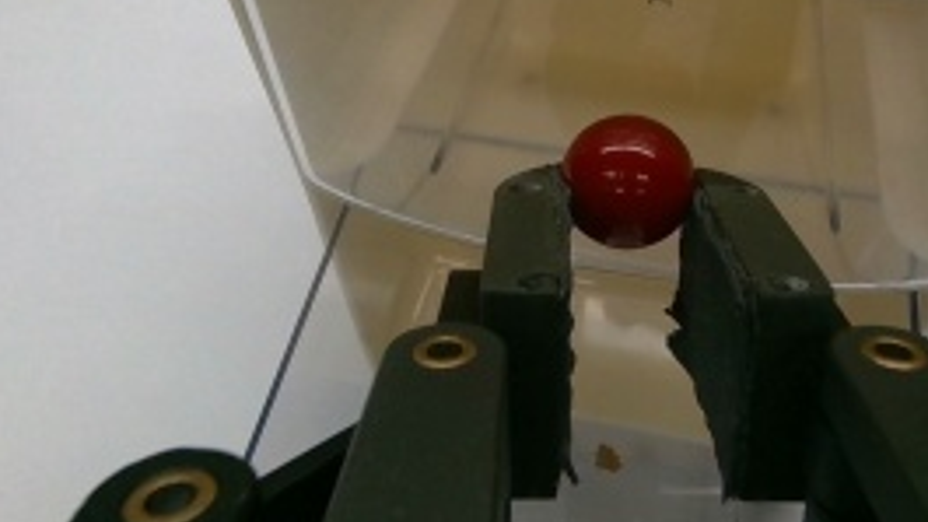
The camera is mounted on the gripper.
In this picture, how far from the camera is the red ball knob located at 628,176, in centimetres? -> 10.5 centimetres.
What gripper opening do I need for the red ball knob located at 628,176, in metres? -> 0.018 metres.
